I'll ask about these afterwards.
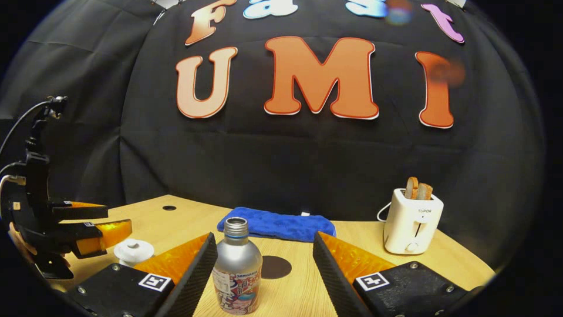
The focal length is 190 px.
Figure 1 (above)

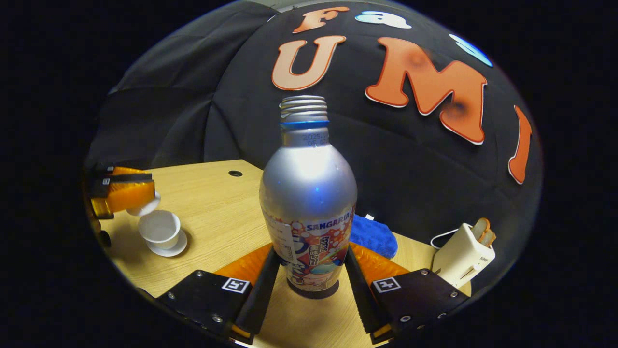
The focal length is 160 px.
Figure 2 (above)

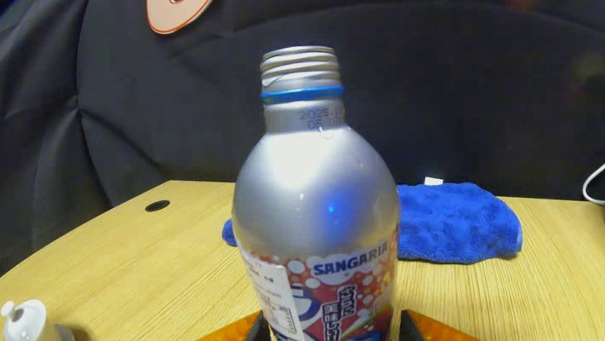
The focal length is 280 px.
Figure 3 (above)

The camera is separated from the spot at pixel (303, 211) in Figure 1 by 0.618 meters.
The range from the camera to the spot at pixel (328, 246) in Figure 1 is 0.121 meters.
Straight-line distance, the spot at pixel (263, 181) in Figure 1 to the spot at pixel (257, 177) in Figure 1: 0.028 meters.
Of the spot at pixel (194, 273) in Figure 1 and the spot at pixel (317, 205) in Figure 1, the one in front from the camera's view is the spot at pixel (194, 273) in Figure 1.
